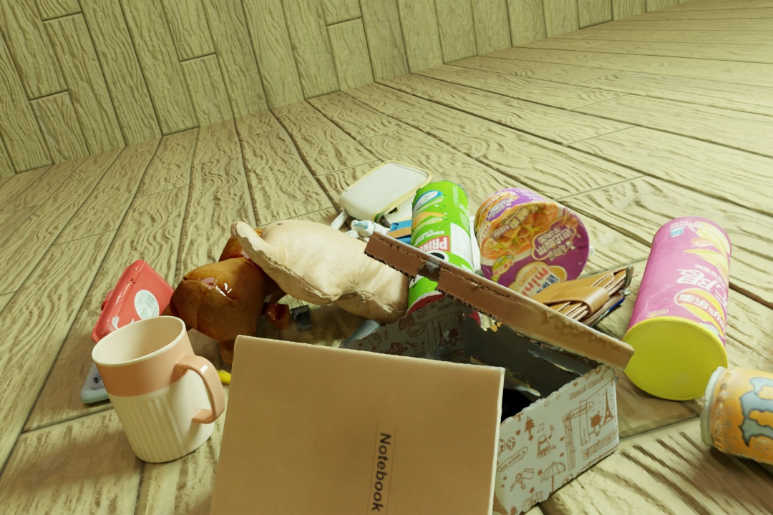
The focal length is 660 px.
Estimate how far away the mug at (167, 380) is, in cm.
58.5
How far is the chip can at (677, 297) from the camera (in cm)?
56.6
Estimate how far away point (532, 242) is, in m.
0.657
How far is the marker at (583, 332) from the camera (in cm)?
60.9
